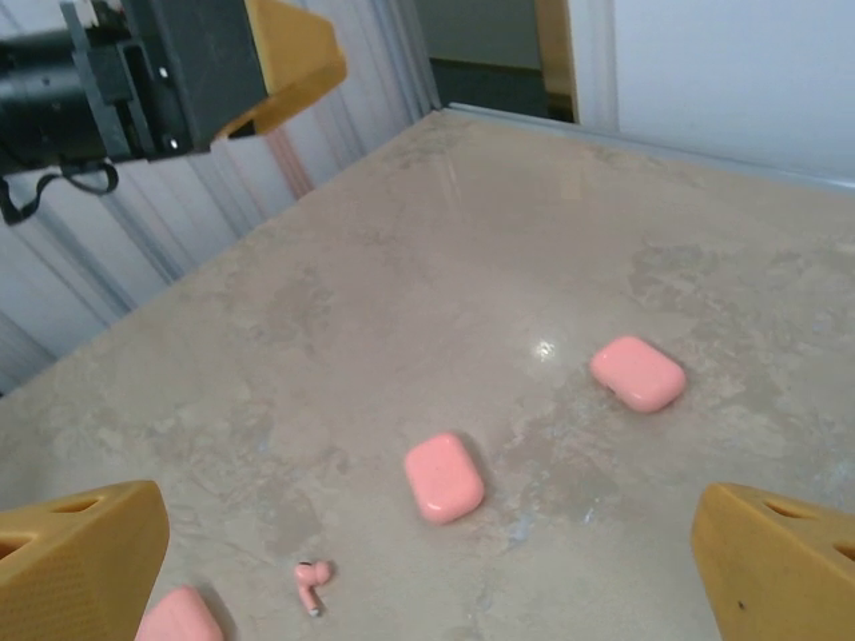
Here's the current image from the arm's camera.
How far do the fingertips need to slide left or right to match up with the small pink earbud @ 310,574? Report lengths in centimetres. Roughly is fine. Left by 8 centimeters
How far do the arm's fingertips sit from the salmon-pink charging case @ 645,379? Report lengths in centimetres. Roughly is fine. 29 centimeters
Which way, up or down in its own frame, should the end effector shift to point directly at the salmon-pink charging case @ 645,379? Down
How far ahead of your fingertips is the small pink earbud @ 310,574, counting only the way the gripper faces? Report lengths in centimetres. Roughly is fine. 16 centimeters
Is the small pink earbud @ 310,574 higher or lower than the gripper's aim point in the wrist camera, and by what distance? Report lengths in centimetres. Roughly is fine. Down by 22 centimeters
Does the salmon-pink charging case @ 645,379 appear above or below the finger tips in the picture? Above
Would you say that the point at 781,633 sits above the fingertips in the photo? No
